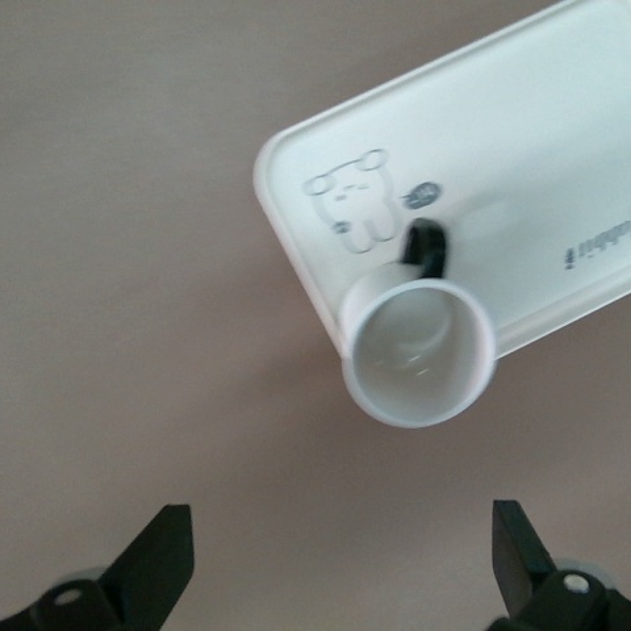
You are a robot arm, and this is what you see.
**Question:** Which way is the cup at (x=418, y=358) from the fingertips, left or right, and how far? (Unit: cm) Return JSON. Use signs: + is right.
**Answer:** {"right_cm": 4.2}

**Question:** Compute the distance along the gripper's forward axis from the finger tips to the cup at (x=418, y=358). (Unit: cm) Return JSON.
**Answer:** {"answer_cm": 23.4}

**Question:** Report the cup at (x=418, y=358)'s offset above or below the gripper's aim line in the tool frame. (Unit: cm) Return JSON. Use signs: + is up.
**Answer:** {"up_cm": 1.3}

